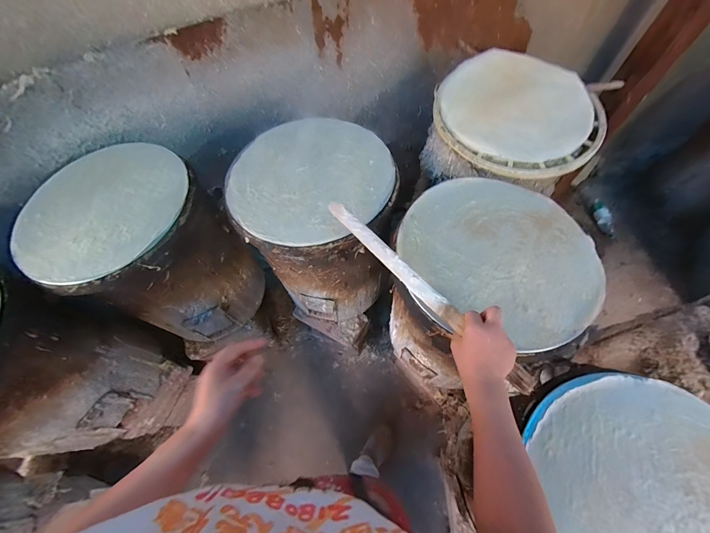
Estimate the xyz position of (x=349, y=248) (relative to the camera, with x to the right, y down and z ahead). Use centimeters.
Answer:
(-1.2, -3.7, 64.7)

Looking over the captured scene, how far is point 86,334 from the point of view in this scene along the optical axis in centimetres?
76.4

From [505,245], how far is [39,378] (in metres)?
1.01

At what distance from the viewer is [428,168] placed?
819 mm

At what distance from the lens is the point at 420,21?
2.952ft

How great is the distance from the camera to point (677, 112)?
156.3 cm

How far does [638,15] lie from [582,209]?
0.87 meters

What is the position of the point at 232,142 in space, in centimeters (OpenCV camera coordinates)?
(-41.2, -41.8, 103.4)

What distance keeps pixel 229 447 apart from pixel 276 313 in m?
0.57

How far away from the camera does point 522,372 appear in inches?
17.66

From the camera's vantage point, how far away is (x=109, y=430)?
2.961 ft

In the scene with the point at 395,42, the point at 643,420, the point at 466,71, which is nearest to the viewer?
the point at 643,420

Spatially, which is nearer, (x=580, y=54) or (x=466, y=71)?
(x=466, y=71)

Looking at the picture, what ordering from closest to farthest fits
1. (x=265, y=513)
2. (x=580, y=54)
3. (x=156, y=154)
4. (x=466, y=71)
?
(x=265, y=513), (x=156, y=154), (x=466, y=71), (x=580, y=54)

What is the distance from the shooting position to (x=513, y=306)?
1.758 feet

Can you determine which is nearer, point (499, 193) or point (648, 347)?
point (499, 193)

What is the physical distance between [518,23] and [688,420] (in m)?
1.02

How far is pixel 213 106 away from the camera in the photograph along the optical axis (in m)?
0.92

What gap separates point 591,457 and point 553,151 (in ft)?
2.04

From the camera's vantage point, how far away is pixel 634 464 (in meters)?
0.45

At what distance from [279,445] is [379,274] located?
34.20 inches

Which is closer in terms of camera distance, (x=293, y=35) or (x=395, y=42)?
(x=293, y=35)

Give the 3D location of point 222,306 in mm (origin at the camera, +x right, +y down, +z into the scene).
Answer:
(-398, 119, 923)
